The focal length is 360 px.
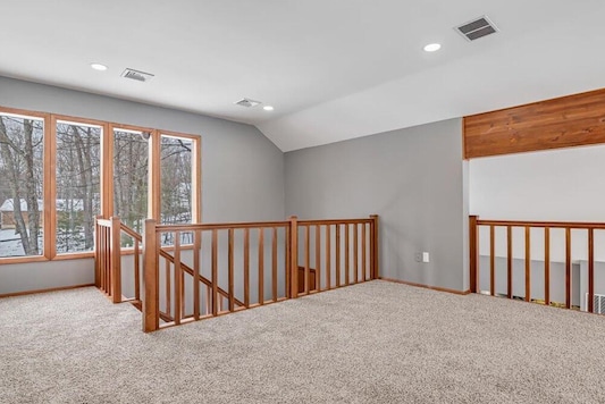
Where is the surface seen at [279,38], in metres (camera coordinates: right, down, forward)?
(-0.19, -1.38, 2.97)

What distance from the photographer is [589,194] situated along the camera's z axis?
5.98 metres

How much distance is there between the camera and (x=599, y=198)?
594 cm

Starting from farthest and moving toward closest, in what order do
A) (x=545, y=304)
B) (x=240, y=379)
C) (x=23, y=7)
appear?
(x=545, y=304) → (x=23, y=7) → (x=240, y=379)

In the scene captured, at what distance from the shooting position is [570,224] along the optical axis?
11.9 feet

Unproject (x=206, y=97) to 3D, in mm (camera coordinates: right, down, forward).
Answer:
(-1241, -1348, 4545)

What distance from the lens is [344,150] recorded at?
560cm

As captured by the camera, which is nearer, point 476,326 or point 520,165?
point 476,326

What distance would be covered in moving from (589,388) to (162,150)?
5064 millimetres

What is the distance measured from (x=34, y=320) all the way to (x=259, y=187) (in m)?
3.70

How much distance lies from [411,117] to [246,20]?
260 centimetres

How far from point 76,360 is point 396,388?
6.68 feet

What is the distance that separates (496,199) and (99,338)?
675 cm

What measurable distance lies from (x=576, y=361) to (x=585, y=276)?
267 inches

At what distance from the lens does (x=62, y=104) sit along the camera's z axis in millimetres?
4232

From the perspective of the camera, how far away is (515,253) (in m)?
7.82

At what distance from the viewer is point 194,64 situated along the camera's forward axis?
3507 millimetres

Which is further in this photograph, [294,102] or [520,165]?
[520,165]

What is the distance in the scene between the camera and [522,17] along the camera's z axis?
2.60 m

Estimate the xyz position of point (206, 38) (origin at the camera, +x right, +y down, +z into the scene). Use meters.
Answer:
(-0.81, -1.37, 2.96)

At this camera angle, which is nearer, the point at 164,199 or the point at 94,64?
the point at 94,64

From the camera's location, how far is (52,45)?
10.1ft

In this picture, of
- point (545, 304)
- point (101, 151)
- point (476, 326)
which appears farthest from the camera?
point (101, 151)
